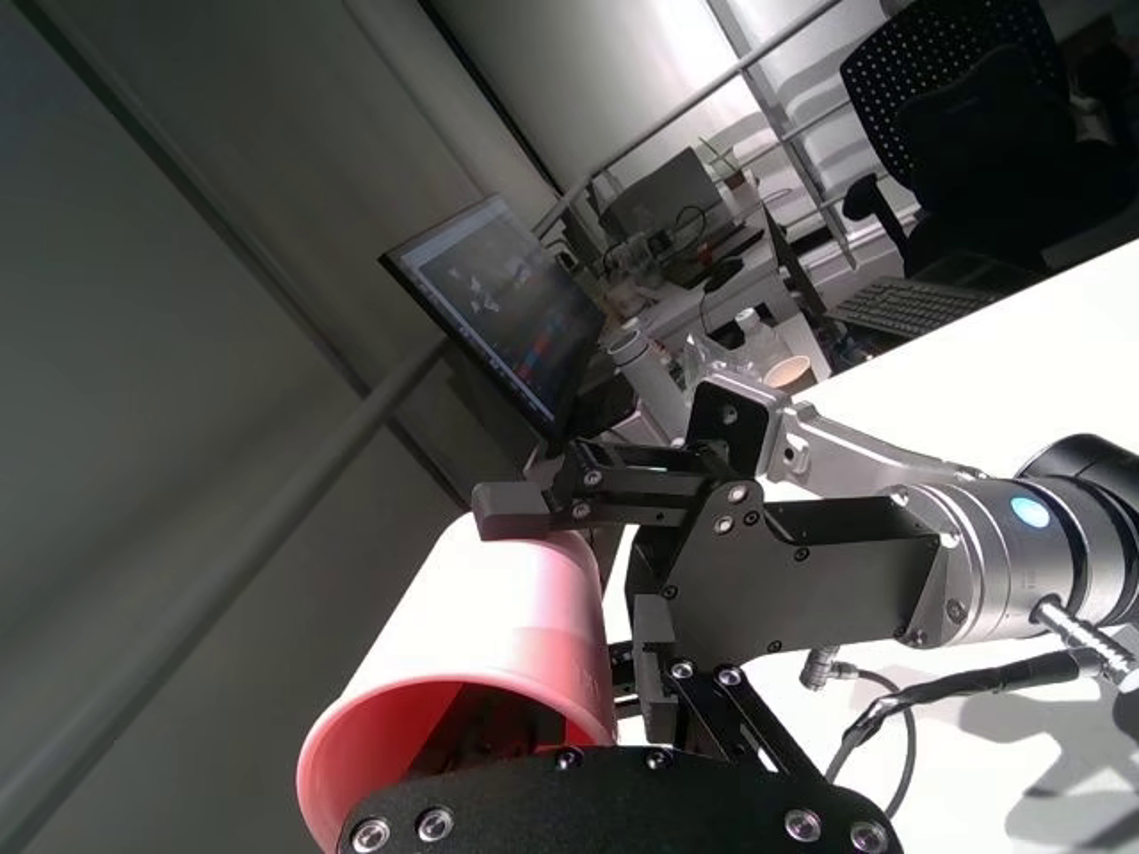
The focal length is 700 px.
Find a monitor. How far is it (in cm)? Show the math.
Position in the image: (499, 321)
Edge pixels: (435, 226), (581, 381)
Size in the image = √((581 − 435)² + (381 − 226)²) = 213 px
Real size ≈ 37.8 cm
Depth = focal length × real size ÷ size in the image = 700 × 37.8 ÷ 213 = 124.2 cm
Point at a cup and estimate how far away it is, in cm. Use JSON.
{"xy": [492, 669], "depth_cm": 12.2}
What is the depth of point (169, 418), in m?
1.015
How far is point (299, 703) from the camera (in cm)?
95.8
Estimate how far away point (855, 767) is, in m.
0.378
